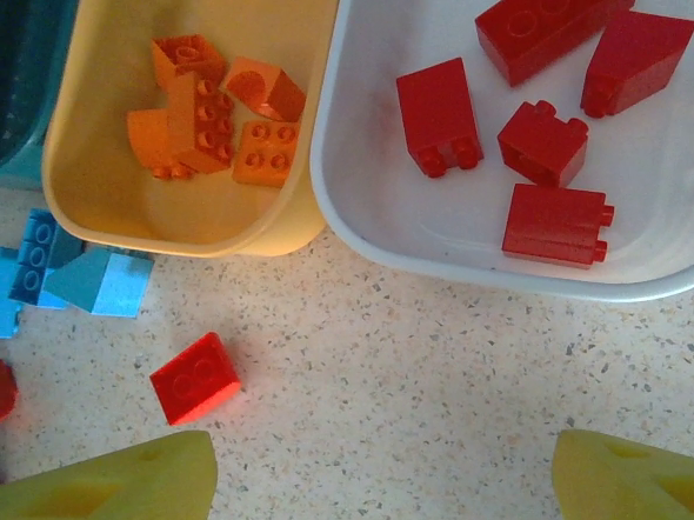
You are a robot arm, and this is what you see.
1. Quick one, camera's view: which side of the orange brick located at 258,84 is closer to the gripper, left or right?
Right.
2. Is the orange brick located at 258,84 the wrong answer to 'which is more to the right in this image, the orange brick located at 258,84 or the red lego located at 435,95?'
Yes.
